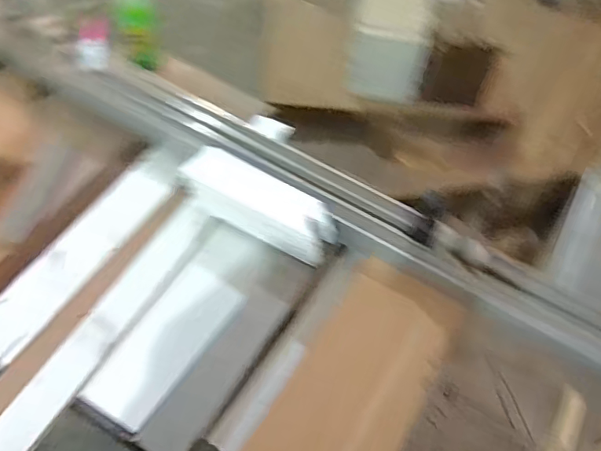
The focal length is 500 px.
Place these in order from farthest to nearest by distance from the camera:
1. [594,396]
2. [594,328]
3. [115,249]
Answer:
[115,249] > [594,328] > [594,396]

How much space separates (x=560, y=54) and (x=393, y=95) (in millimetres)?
835

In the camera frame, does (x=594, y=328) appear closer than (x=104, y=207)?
Yes

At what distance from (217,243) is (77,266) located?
0.724 feet

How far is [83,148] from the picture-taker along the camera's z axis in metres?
0.98

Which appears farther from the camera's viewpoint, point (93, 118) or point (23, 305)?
point (93, 118)

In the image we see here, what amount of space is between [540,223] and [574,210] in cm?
73.9

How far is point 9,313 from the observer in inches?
30.40

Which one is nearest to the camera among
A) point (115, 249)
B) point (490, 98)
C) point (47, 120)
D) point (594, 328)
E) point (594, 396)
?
point (594, 396)

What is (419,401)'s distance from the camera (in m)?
0.67

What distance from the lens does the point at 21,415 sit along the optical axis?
67.9cm

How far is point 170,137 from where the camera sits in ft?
3.00

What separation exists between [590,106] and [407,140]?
33.71 inches

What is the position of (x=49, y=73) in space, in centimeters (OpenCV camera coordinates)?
(-48.2, -29.1, 102.7)

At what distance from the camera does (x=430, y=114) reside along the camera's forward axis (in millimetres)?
2064

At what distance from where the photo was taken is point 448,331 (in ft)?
2.34

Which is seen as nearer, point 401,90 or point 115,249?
point 115,249

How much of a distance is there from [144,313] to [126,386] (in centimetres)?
11.8

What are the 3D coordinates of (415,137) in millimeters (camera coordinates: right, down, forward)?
(467, -350, 2009)

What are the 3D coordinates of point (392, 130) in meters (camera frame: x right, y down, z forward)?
(0.379, -0.382, 2.037)

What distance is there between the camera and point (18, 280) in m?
0.81

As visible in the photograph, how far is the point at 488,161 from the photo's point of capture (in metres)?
1.89

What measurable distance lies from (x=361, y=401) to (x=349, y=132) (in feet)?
4.91
